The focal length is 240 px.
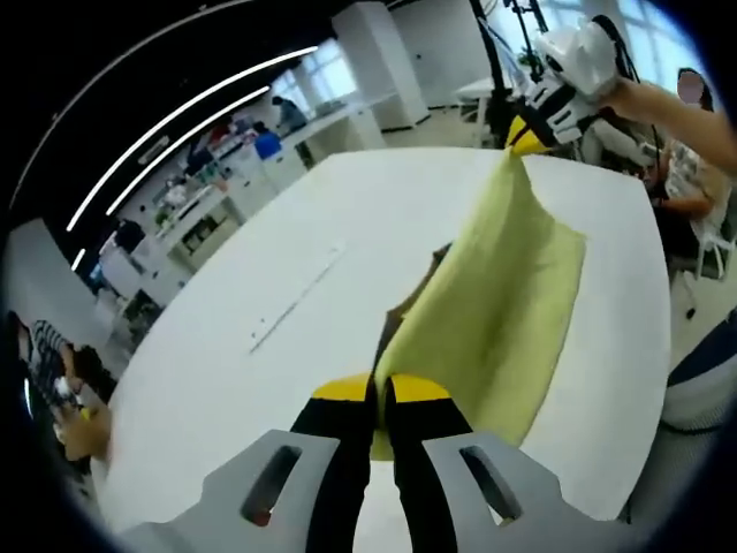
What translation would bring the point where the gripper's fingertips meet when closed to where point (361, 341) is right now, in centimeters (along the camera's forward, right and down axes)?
(19.1, -2.1, 4.1)

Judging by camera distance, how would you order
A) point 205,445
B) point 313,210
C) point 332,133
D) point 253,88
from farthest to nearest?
point 253,88 → point 332,133 → point 313,210 → point 205,445

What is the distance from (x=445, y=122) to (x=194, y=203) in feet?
14.821

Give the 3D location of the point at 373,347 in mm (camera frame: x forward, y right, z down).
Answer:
(304, -7, 96)

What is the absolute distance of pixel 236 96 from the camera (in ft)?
12.273

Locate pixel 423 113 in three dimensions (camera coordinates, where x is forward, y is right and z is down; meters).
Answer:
(3.462, 0.750, -2.687)

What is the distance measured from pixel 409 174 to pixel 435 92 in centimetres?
427.0

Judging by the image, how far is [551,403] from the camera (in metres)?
0.173

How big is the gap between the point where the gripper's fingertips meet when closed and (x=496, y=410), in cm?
16.0

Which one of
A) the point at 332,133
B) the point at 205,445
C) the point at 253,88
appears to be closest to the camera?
the point at 205,445

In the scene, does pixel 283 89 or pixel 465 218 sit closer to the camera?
pixel 465 218

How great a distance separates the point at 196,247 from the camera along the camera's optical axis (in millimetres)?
3528

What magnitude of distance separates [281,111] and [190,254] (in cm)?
304.1

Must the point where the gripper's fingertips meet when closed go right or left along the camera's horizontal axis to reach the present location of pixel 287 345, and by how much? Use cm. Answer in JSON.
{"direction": "left", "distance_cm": 14.2}

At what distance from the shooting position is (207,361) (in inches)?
15.51

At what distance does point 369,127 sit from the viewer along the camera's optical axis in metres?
2.625

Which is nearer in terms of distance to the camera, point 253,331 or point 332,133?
point 253,331

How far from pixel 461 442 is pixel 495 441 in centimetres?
1.1

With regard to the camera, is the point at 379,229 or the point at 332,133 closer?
the point at 379,229

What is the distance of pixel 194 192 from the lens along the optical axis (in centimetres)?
379.4

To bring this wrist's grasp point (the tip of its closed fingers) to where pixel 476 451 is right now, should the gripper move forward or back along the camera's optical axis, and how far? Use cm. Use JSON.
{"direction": "back", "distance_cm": 7.0}

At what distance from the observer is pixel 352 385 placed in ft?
0.322

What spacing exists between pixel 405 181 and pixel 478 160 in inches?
7.74

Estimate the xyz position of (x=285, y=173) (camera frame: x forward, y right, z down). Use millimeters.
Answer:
(2063, -887, -938)

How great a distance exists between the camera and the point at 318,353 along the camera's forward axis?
0.327 m

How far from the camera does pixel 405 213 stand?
0.479 metres

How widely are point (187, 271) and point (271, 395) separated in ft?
6.951
